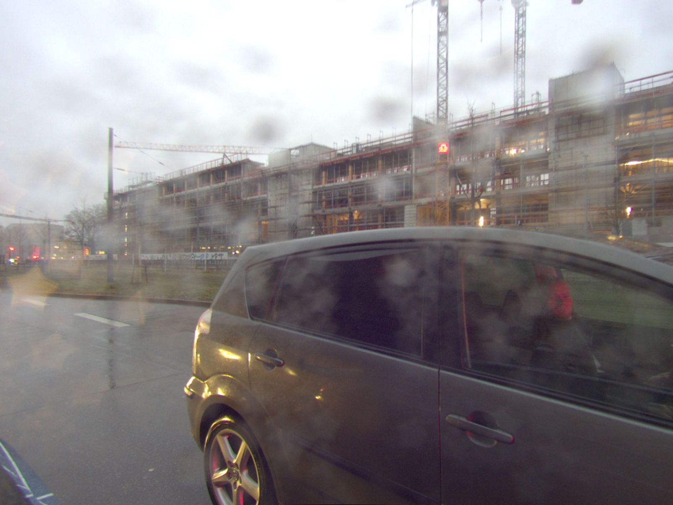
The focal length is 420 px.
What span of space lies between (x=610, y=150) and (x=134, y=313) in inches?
1673

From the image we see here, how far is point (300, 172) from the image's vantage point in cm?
6712

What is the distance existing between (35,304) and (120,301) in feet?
9.12

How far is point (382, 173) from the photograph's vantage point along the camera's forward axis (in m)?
56.8

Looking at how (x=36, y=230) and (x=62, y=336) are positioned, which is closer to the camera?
(x=62, y=336)

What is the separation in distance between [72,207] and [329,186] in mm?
38144

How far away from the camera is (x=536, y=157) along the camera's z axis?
42.8m

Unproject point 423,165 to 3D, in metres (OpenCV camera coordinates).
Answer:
(10.94, -10.56, 52.27)

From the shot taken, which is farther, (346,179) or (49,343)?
(346,179)

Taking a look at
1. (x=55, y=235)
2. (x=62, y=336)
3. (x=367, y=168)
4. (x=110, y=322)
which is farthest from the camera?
(x=367, y=168)

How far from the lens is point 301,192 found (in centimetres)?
6774

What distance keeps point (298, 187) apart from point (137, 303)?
185 feet

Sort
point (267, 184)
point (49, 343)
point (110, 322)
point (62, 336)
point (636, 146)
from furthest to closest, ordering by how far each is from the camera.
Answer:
point (267, 184), point (636, 146), point (110, 322), point (62, 336), point (49, 343)

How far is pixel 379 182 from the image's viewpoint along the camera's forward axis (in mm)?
56719

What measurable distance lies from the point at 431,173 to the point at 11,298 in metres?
43.6

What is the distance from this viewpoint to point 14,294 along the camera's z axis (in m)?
17.5

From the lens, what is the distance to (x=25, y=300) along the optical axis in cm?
1486

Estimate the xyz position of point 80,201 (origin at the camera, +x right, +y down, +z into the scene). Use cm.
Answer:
(-1846, -355, 3059)

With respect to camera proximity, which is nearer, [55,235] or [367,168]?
[55,235]

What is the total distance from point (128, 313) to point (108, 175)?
784 inches

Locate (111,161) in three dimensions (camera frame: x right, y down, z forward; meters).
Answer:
(-14.57, -5.75, 27.47)

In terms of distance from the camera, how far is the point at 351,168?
60.5m

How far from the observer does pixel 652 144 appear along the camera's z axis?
37.9m
